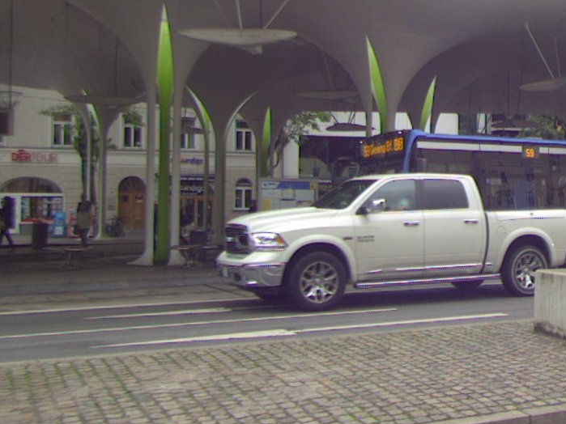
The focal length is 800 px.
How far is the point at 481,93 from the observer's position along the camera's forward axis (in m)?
40.0

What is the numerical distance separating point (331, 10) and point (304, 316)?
1221 cm

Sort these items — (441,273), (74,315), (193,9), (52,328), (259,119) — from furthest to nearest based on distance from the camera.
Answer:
1. (259,119)
2. (193,9)
3. (441,273)
4. (74,315)
5. (52,328)

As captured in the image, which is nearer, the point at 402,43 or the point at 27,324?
the point at 27,324

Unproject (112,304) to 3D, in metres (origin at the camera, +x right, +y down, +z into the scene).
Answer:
(-2.24, 1.22, 11.91)

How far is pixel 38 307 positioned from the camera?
11806 millimetres

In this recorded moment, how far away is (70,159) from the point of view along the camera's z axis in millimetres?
50209

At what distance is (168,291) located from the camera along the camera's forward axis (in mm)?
13797

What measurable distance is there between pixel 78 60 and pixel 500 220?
21385 mm

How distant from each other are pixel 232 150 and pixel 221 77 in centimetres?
2068

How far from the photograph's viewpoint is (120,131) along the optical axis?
50772 millimetres

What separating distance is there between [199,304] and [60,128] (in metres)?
40.9

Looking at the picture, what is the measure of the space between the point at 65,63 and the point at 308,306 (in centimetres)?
2729

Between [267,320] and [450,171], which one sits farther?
[450,171]

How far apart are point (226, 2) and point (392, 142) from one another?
711 cm

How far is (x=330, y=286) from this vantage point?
13082 millimetres

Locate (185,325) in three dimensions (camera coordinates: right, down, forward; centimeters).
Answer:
(-102, 121, 937)

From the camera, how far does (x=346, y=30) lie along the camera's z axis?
20850 mm

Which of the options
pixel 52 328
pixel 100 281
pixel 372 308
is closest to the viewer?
pixel 52 328

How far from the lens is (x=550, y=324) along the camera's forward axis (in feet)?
23.9

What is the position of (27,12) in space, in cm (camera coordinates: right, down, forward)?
(-879, -689, 3119)

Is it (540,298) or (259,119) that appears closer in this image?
(540,298)

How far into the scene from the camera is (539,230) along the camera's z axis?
1243cm
